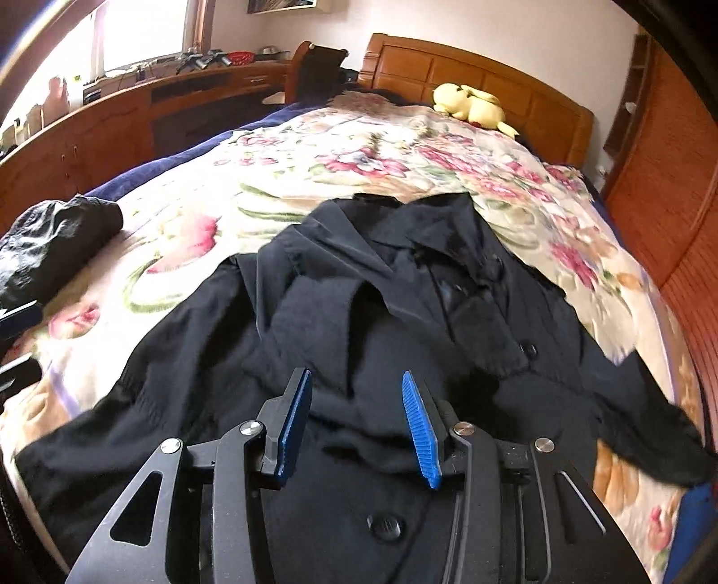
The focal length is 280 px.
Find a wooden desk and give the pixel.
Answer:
(112, 126)

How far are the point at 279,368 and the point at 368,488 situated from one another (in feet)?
0.395

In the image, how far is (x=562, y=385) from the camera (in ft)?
0.822

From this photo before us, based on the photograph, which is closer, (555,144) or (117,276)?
(117,276)

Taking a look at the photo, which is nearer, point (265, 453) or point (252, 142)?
point (265, 453)

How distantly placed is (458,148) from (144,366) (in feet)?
3.759

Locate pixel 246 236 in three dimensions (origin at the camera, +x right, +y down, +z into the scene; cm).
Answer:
(-14.7, -9.2, 35.1)

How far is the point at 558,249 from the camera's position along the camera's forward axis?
0.482 metres

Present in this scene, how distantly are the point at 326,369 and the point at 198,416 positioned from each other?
0.112 m

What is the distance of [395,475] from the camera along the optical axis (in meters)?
0.180

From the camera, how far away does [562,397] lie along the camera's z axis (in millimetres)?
239

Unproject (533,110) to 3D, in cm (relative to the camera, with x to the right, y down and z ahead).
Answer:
(103.4, -111.1, 102.9)

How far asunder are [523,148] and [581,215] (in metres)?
0.576

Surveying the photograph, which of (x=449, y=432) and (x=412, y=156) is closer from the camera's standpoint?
(x=449, y=432)

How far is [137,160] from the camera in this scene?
2.517 feet

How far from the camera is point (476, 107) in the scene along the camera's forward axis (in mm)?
1003

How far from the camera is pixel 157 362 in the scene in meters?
0.198

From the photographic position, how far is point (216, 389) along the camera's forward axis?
20.0 cm
